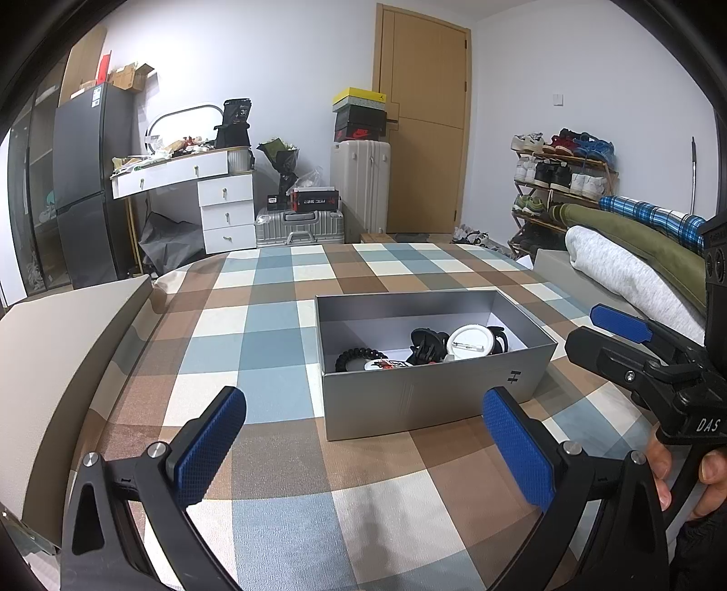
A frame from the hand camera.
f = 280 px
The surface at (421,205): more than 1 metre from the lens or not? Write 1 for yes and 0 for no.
1

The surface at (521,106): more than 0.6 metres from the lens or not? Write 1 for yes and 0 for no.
1

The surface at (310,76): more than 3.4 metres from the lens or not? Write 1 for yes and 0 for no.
0

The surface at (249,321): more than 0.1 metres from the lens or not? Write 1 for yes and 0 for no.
1

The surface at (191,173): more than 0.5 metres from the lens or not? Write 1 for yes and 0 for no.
1

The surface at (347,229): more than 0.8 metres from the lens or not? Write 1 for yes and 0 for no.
1

